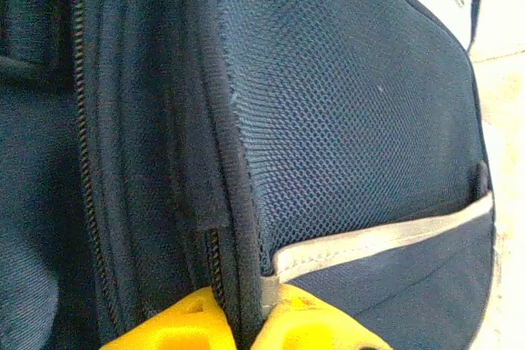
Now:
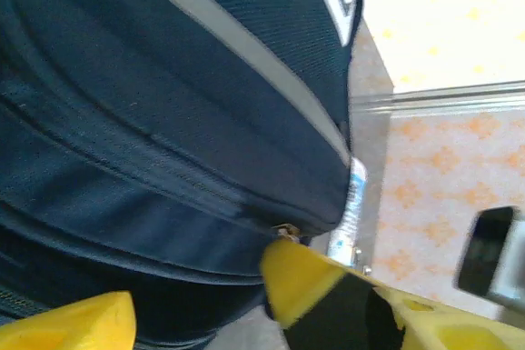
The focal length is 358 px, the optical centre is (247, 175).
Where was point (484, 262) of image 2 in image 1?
out of view
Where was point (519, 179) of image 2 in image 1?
out of view
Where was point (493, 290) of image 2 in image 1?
out of view
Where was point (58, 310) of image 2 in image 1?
on the gripper
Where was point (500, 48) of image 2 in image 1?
out of view
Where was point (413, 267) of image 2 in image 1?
out of view
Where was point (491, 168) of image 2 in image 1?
out of view
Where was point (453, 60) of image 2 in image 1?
out of view
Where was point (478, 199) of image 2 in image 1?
out of view
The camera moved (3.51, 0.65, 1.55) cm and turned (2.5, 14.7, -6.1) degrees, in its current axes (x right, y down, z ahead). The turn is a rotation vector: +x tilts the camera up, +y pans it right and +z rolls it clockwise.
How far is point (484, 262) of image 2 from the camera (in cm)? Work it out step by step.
Same point in image 1: out of view, so can't triangulate
Depth by eye ≈ 15.5 cm
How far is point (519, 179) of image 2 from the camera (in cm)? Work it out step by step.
Same point in image 1: out of view, so can't triangulate
Depth by eye ≈ 61.2 cm
